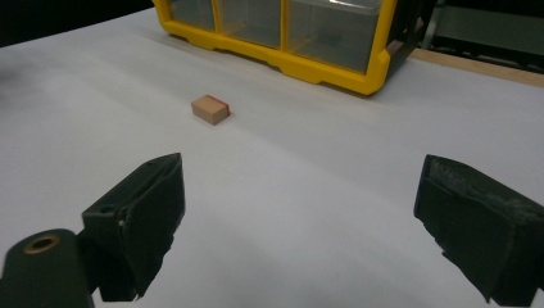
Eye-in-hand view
Report the depth value at the spot at (358, 54).
a) 45.2 centimetres
b) 65.6 centimetres
c) 95.3 centimetres
d) 31.1 centimetres

d

For this image, determine the depth of the spot at (270, 77).
a) 9.3 centimetres
b) 37.4 centimetres
c) 18.6 centimetres

b

I want to know how far the spot at (84, 182) is from the spot at (270, 77).
a) 37.2 centimetres
b) 24.5 centimetres
c) 56.4 centimetres

b

depth of the spot at (84, 182)
a) 15.1 centimetres
b) 9.5 centimetres
c) 23.9 centimetres

c

Depth of the spot at (207, 37) minus depth of the spot at (139, 239)?
a) 65.1 centimetres
b) 20.8 centimetres
c) 36.8 centimetres
d) 11.7 centimetres

c

What distance is the spot at (330, 50) from the camera at?
a) 33.1 centimetres
b) 22.1 centimetres

a

